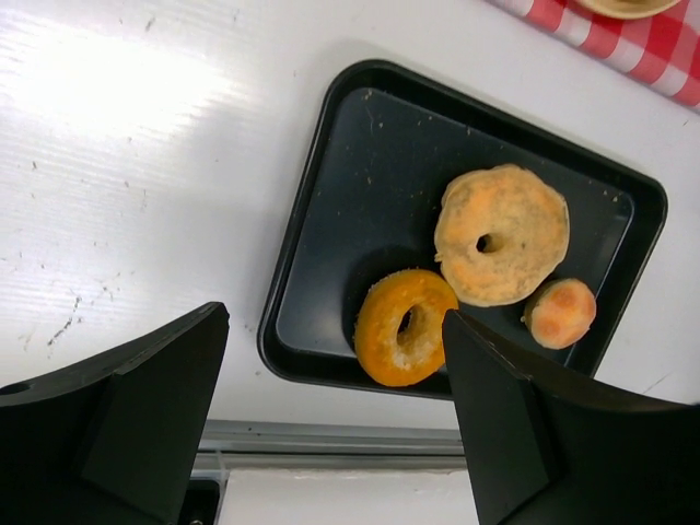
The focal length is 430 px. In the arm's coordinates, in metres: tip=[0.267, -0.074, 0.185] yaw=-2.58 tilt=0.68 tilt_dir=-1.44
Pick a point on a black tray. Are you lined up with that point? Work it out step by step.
Black tray: pixel (397, 133)
Where the gripper would land if it went straight down: (265, 225)
Error right in the image: about 0.101 m
Error up in the image: about 0.064 m
Image right, in the arm's axes = (cos(yaw), sin(yaw)) = (cos(-2.58), sin(-2.58)) = (-0.846, -0.533)
Image up, in the arm's axes = (-sin(yaw), cos(yaw)) = (0.533, -0.846)
Move = error right * image right + error up * image up = 0.101 * (-0.846, -0.533) + 0.064 * (0.533, -0.846) = (-0.051, -0.108) m
New position = tip + move = (0.267, -0.074) + (-0.051, -0.108) = (0.216, -0.182) m
Length of the move = sqrt((-0.051)^2 + (-0.108)^2) = 0.119 m
Lined up (within 0.02 m)? 0.119 >= 0.02, so no
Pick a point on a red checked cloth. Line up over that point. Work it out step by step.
Red checked cloth: pixel (654, 49)
Where the gripper would land if it went straight down: (265, 225)
Error right in the image: about 0.316 m
Error up in the image: about 0.133 m
Image right, in the arm's axes = (cos(yaw), sin(yaw)) = (cos(-2.58), sin(-2.58)) = (-0.846, -0.533)
Image up, in the arm's axes = (-sin(yaw), cos(yaw)) = (0.533, -0.846)
Move = error right * image right + error up * image up = 0.316 * (-0.846, -0.533) + 0.133 * (0.533, -0.846) = (-0.196, -0.281) m
New position = tip + move = (0.267, -0.074) + (-0.196, -0.281) = (0.071, -0.355) m
Length of the move = sqrt((-0.196)^2 + (-0.281)^2) = 0.343 m
Lined up to begin with (within 0.02 m)? 0.343 >= 0.02, so no
